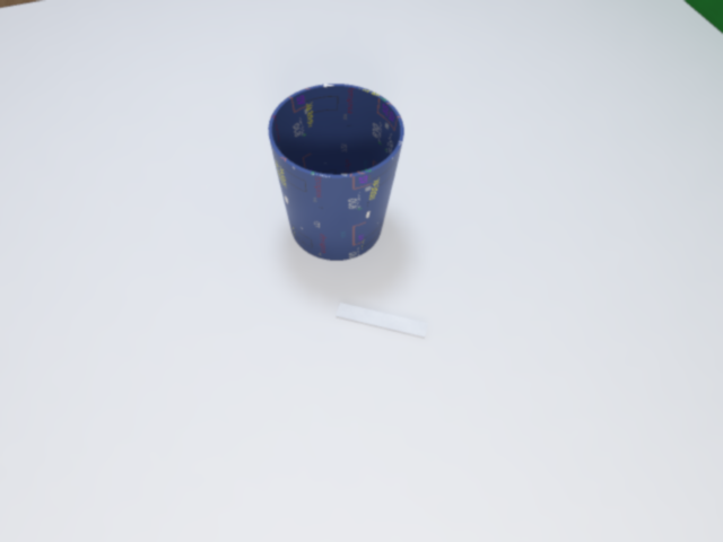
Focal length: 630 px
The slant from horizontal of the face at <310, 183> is 86 degrees.
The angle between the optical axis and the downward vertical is 35 degrees.
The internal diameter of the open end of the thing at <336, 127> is 8.1 centimetres.
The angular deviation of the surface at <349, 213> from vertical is 5 degrees.
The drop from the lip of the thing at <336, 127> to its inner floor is 8.9 centimetres.
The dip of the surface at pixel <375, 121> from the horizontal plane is 85 degrees.
